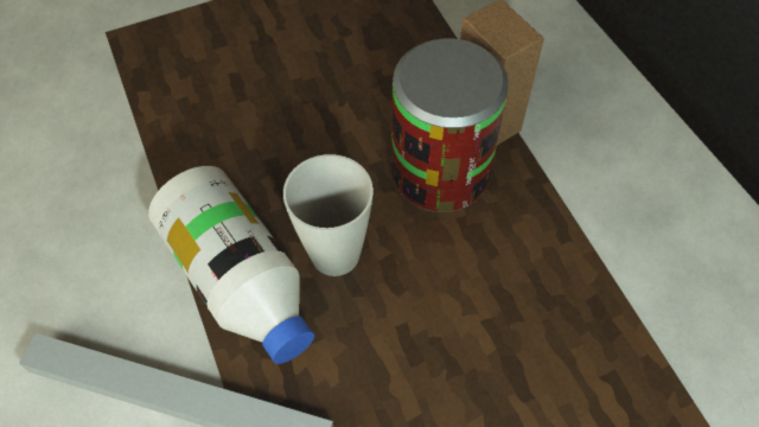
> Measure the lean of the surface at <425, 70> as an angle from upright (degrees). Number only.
90
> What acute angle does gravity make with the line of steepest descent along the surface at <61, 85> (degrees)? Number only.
90
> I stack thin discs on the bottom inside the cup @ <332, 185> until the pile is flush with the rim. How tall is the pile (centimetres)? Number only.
8
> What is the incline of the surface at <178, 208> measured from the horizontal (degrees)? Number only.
25
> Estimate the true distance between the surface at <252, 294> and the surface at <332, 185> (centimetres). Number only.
9
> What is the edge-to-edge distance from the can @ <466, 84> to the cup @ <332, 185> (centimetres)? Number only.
4
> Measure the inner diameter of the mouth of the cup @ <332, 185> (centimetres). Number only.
5
